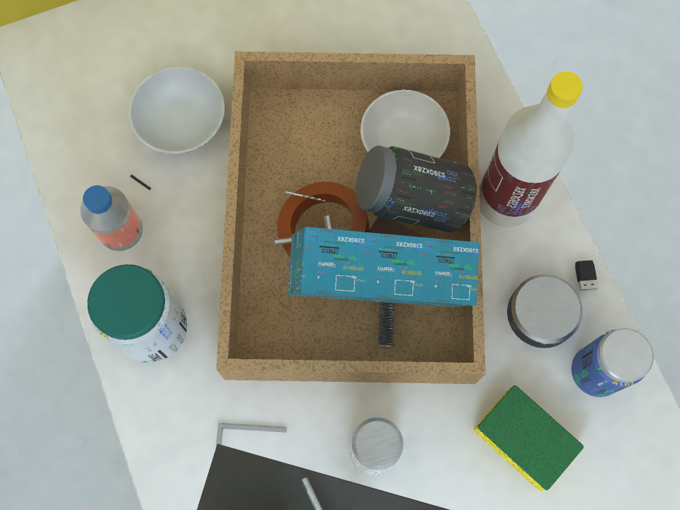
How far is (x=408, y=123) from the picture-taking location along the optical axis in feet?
3.65

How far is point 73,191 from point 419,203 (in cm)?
45.0

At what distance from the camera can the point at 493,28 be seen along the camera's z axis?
1896 mm

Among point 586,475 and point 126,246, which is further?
point 126,246

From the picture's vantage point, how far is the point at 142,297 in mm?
908

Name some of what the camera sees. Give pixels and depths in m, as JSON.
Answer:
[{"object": "bottle", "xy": [111, 217], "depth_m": 0.986}, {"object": "jar", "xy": [612, 362], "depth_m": 0.913}]

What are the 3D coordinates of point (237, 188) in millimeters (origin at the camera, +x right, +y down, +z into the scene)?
(-122, -79, 1016)

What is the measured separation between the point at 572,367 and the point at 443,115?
352 mm

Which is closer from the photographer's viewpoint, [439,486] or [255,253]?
[439,486]

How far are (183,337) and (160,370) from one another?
49 mm

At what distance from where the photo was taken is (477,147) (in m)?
1.03

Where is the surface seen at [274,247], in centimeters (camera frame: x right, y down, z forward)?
(-8.2, -0.9, 106.8)

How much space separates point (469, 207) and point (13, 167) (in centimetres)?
117.1

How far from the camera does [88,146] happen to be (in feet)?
3.65

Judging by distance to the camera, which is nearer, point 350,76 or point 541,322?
point 541,322

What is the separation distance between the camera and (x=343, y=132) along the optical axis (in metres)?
1.11

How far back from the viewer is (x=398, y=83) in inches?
43.92

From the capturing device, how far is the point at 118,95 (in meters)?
1.13
